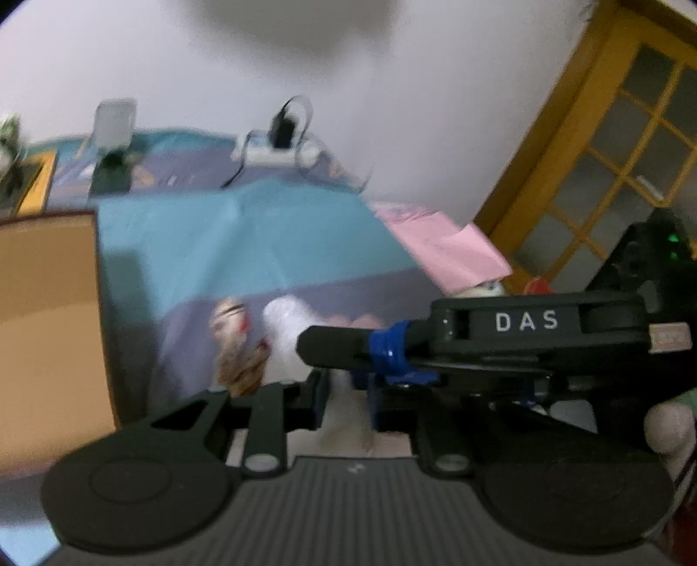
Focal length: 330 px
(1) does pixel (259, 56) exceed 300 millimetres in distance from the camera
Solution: yes
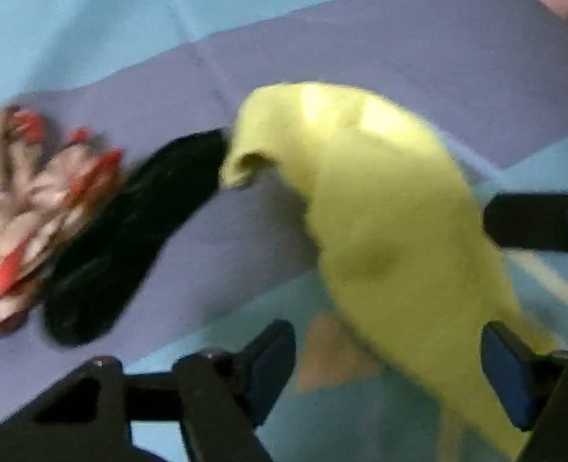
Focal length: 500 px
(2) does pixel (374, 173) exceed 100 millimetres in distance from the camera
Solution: yes
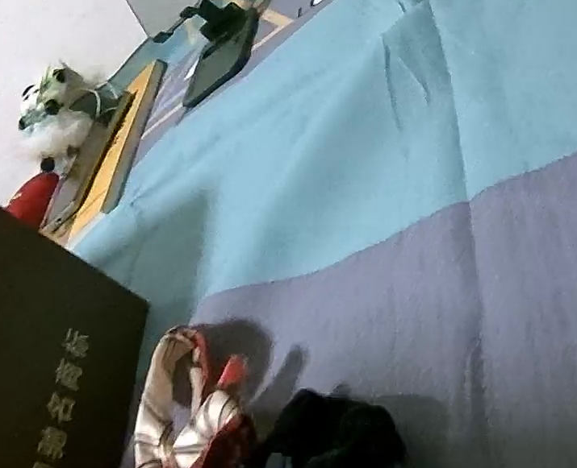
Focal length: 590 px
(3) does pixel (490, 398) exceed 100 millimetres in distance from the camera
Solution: yes
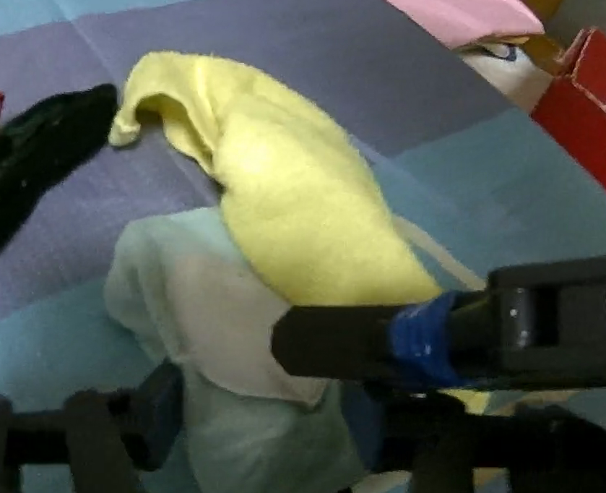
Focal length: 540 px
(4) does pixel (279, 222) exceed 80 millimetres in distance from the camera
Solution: yes
